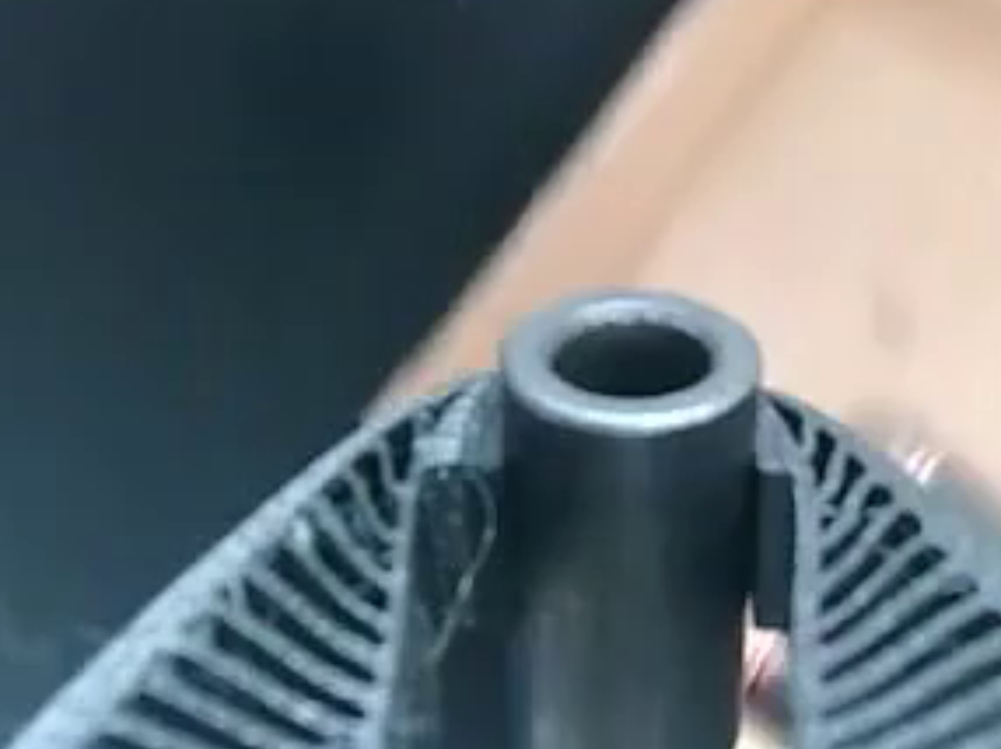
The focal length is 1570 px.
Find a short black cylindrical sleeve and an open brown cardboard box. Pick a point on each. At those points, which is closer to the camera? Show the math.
Short black cylindrical sleeve: pixel (628, 568), depth ≈ 12.1 cm
Open brown cardboard box: pixel (936, 148), depth ≈ 36.1 cm
Compare the depths: 12.1 < 36.1
Answer: short black cylindrical sleeve
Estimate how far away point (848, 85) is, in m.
0.37
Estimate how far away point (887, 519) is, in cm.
11.5
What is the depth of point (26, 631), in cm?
35.9
